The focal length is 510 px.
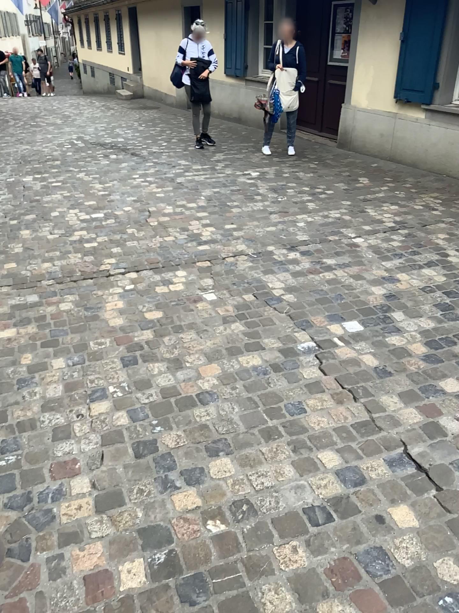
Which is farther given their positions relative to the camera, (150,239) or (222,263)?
(150,239)

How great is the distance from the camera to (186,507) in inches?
68.1

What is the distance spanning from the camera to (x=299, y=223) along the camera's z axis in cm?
432

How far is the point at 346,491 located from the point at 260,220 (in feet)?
9.55

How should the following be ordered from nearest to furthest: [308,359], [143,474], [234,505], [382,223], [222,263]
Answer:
[234,505]
[143,474]
[308,359]
[222,263]
[382,223]

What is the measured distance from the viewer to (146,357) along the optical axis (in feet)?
8.27

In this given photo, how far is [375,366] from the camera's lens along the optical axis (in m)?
2.47

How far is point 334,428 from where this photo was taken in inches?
82.0

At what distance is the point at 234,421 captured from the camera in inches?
83.3

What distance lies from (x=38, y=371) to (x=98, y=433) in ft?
1.88

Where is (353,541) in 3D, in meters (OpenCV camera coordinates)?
(0.40, 0.76, 1.61)

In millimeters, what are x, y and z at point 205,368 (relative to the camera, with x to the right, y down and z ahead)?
(-110, 329, 2438)

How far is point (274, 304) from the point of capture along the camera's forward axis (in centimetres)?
300

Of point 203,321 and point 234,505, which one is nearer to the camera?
point 234,505

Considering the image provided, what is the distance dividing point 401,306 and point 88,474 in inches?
78.1

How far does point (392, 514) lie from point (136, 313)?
5.67 ft

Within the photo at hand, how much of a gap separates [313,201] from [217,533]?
3.78 m

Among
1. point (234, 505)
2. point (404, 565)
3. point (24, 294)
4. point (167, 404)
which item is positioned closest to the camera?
point (404, 565)

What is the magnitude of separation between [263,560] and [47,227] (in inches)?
135

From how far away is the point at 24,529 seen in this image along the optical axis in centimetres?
164

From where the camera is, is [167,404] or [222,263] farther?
[222,263]

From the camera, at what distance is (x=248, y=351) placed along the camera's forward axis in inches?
101

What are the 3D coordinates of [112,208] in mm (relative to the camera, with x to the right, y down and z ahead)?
(-1071, -843, 4699)
